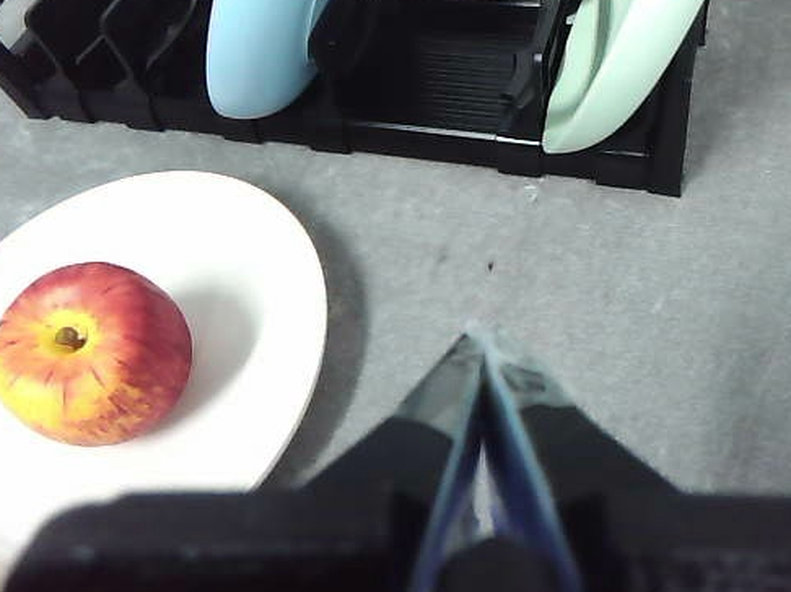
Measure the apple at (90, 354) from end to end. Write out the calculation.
Actual span ≈ 7.3 cm
Edges: (13, 303), (170, 407)
Span in the image = √((170 − 13)² + (407 − 303)²) = 188 px
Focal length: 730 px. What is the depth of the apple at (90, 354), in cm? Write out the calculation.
Depth = focal length × actual span ÷ span in the image = 730 × 7.3 ÷ 188 = 28.3 cm
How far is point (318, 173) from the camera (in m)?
0.407
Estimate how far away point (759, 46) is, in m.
0.409
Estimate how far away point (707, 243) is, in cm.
34.3
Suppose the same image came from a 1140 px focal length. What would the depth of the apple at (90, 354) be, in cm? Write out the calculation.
Depth = focal length × actual span ÷ span in the image = 1140 × 7.3 ÷ 188 = 44.3 cm
